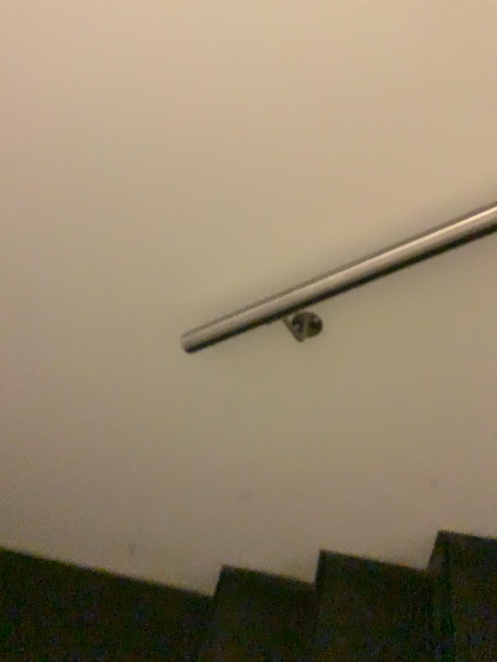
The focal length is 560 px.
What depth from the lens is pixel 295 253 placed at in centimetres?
99

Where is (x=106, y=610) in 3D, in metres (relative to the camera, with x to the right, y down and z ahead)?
(-0.42, 0.86, 1.68)

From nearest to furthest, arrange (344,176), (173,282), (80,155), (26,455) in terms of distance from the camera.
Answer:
1. (344,176)
2. (80,155)
3. (173,282)
4. (26,455)

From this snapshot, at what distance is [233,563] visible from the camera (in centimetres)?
159

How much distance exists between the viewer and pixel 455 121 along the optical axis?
0.81 m

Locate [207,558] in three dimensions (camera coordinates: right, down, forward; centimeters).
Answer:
(-12, 67, 160)

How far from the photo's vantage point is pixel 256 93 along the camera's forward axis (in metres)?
0.85

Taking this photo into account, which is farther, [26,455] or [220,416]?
[26,455]

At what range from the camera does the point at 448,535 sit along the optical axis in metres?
1.31

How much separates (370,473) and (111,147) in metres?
0.87

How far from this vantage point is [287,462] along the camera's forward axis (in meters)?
1.29

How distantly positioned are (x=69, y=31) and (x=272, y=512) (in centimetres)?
113

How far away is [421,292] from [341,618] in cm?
83

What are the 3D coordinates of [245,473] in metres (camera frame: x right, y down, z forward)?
(0.00, 0.36, 1.35)

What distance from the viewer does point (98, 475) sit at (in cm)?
148

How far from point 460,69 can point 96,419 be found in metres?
1.05

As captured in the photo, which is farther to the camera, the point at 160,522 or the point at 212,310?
the point at 160,522

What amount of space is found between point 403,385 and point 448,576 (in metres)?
0.51

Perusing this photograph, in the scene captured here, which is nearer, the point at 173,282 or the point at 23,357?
the point at 173,282

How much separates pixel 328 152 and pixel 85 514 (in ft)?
4.08

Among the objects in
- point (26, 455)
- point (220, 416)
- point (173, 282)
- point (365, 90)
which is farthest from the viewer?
point (26, 455)

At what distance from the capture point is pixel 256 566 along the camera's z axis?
156cm

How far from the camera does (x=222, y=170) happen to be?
36.6 inches
